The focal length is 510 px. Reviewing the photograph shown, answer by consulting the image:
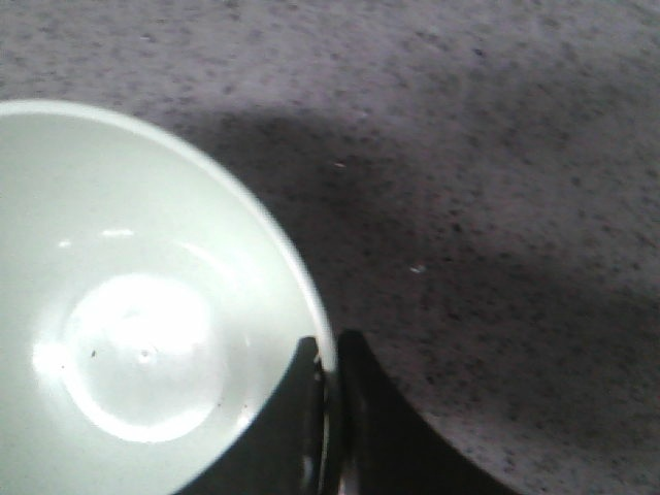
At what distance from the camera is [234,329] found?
151mm

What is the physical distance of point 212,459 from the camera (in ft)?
0.49

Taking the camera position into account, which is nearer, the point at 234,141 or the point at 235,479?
the point at 235,479

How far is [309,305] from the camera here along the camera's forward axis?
104 millimetres

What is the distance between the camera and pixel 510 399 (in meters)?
0.18

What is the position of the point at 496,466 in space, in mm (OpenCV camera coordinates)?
(59, 80, 178)

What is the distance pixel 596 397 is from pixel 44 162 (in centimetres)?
18.3

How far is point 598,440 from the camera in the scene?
174 mm

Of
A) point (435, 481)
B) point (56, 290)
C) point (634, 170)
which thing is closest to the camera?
point (435, 481)

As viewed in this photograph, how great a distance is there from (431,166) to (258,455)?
0.14 m

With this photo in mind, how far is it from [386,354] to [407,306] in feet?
0.06

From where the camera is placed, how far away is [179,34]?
0.657 feet

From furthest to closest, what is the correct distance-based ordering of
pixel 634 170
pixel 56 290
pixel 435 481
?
1. pixel 634 170
2. pixel 56 290
3. pixel 435 481

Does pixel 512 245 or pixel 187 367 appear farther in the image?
pixel 512 245

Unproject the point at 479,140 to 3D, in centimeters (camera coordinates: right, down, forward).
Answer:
(5.5, -3.4, 18.3)

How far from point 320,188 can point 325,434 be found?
0.11 m

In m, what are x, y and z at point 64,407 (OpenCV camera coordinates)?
(-0.078, 0.052, 0.153)

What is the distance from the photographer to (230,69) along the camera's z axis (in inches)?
7.75

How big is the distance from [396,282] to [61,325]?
110mm

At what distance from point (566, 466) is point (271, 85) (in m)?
0.17

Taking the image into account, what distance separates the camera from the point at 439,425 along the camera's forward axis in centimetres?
18.1

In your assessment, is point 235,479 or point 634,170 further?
point 634,170

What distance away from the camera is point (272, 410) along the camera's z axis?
8.2cm
